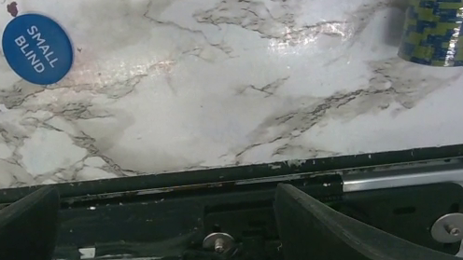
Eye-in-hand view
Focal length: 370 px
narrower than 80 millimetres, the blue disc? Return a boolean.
true
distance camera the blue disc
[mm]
249
